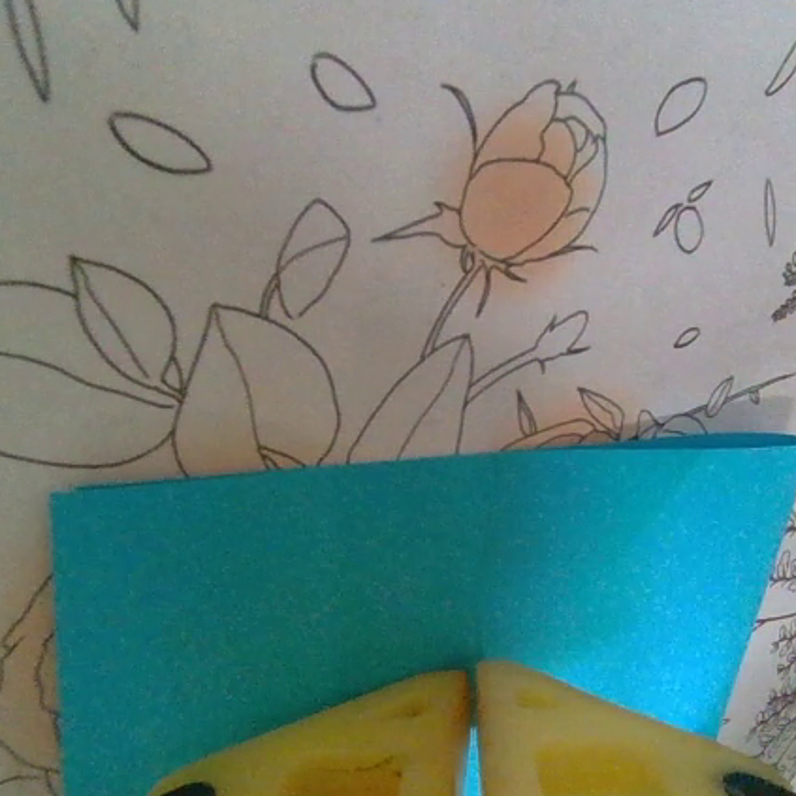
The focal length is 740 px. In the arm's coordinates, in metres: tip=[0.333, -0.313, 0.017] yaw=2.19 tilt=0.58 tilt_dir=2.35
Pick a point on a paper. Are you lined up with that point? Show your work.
Paper: pixel (411, 601)
Where the gripper would land: (467, 699)
Error right in the image ≈ -0.010 m
Error up in the image ≈ 0.019 m
Image right, in the arm's axes = (cos(yaw), sin(yaw)) = (cos(2.19), sin(2.19)) = (-0.580, 0.814)
Image up, in the arm's axes = (-sin(yaw), cos(yaw)) = (-0.814, -0.580)
Move = error right × image right + error up × image up = -0.010 × (-0.580, 0.814) + 0.019 × (-0.814, -0.580) = (-0.010, -0.019) m
New position = tip + move = (0.333, -0.313) + (-0.010, -0.019) = (0.323, -0.332) m
Distance to move = √((-0.010)² + (-0.019)²) = 0.021 m
Lined up (within 0.02 m)? 0.021 ≥ 0.02, so no
